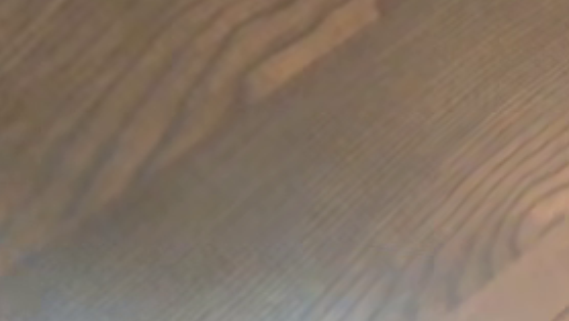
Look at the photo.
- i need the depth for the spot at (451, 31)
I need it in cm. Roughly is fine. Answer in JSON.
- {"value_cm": 43}
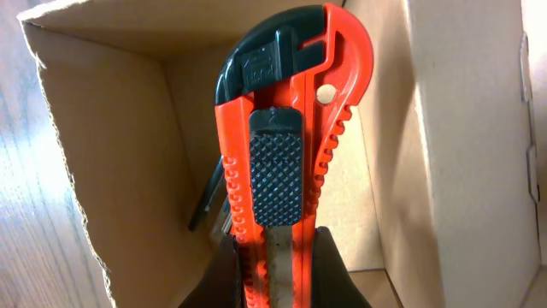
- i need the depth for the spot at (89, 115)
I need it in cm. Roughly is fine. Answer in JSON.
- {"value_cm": 13}
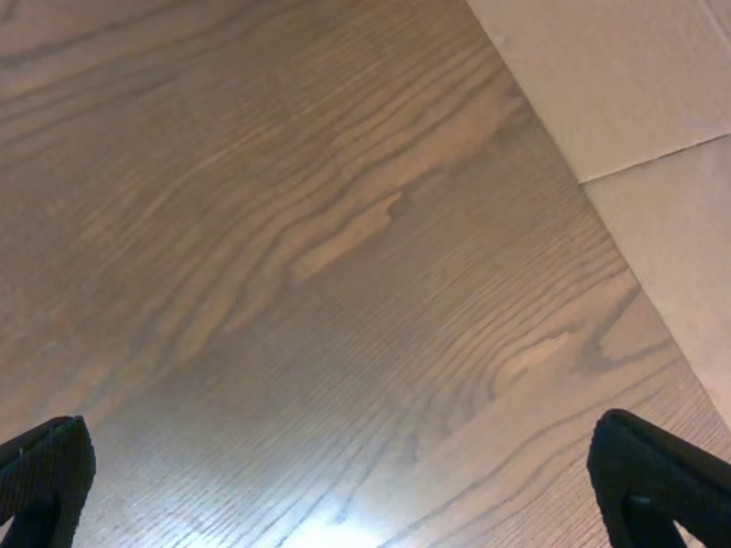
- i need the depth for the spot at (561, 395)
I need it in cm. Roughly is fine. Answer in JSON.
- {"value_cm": 46}
